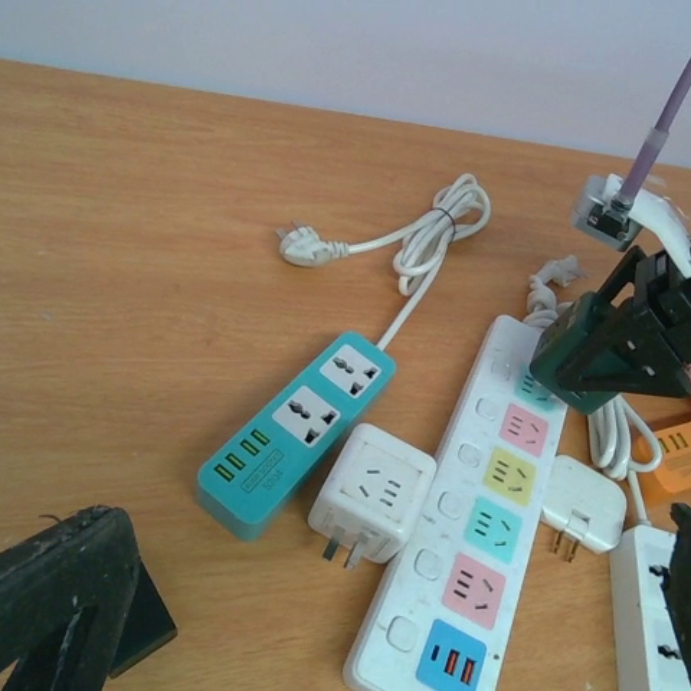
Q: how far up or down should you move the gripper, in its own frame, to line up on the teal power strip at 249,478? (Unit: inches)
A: down 5.8 inches
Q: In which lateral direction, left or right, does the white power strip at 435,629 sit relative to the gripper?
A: right
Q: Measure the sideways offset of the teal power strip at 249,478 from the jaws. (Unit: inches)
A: left 3.5 inches
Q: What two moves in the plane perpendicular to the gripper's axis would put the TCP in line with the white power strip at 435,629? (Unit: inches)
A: right 0.8 inches, down 8.2 inches
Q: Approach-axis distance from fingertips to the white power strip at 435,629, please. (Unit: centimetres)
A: 14.0 centimetres
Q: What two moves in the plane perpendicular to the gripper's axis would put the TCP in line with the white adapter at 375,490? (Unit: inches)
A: left 0.6 inches, down 5.7 inches
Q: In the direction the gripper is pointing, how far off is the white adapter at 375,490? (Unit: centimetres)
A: 18.2 centimetres
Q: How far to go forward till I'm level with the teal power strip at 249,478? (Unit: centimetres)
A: 19.2 centimetres
